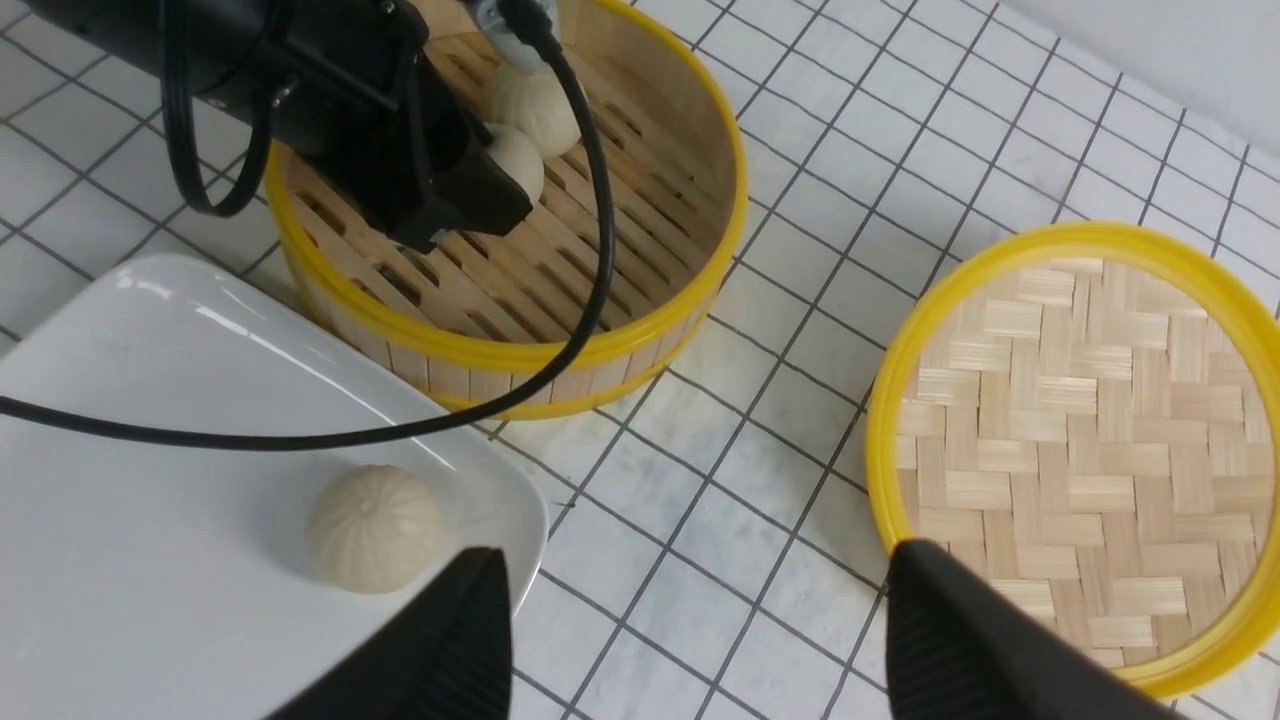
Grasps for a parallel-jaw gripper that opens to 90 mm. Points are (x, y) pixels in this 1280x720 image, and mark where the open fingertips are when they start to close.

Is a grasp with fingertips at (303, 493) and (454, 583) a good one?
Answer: Yes

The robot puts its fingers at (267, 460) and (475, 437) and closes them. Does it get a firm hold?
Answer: No

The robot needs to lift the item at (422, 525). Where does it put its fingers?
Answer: [[287, 572], [464, 506]]

